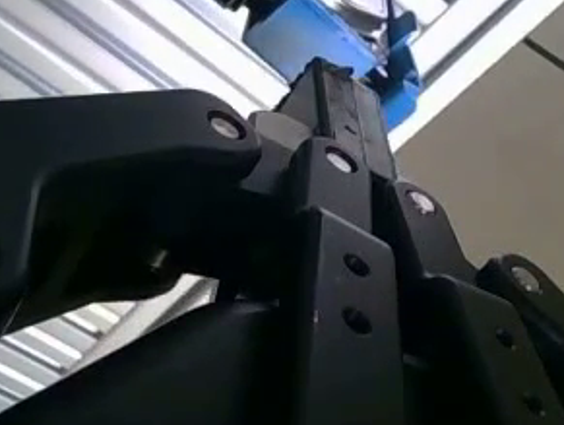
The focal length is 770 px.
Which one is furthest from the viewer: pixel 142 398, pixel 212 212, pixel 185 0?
pixel 185 0

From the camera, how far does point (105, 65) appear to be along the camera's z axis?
35.5 cm

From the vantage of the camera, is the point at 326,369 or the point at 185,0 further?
the point at 185,0

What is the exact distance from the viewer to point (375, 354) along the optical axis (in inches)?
3.13

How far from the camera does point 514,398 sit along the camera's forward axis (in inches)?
3.19

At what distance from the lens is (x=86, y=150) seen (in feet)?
0.292

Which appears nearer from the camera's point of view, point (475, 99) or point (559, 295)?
point (559, 295)

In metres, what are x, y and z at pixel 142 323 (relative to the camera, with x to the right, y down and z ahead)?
(-0.082, 0.064, 0.461)

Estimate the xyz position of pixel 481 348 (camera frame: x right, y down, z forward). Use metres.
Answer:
(0.022, 0.015, 0.086)

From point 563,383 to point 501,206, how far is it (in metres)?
1.370

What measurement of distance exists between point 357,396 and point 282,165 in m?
0.049

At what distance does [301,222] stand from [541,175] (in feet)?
4.478

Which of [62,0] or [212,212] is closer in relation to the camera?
[212,212]

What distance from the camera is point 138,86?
1.190 ft

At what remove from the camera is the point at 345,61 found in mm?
177

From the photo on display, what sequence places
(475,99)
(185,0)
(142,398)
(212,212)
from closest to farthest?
(142,398), (212,212), (185,0), (475,99)

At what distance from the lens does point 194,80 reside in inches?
14.16

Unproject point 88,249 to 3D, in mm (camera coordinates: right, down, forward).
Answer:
(-24, 4, 96)

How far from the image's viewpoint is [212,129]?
0.341ft

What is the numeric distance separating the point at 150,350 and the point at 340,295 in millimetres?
21

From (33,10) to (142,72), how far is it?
55 mm

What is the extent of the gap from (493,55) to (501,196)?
43.54 inches

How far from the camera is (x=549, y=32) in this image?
1204 mm
